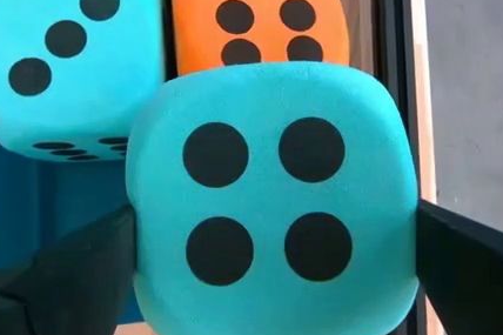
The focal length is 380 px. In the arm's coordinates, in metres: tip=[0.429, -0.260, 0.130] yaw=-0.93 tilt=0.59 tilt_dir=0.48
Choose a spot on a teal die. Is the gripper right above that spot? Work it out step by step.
Teal die: at (272, 179)
Spot straight below the gripper: (282, 222)
Offset right in the picture ≈ -0.005 m
Offset up in the picture ≈ 0.011 m
Picture right, in the arm's axes = (cos(yaw), sin(yaw)) = (cos(-0.93), sin(-0.93)) = (0.598, -0.802)
Picture up, in the arm's axes = (-sin(yaw), cos(yaw)) = (0.802, 0.598)
Move = offset right × picture right + offset up × picture up = -0.005 × (0.598, -0.802) + 0.011 × (0.802, 0.598) = (0.006, 0.011) m
Goal = tip + move = (0.429, -0.260) + (0.006, 0.011) = (0.435, -0.249) m
Length of the move = √(0.006² + 0.011²) = 0.013 m
Lined up (within 0.02 m)? 0.013 < 0.02, so yes
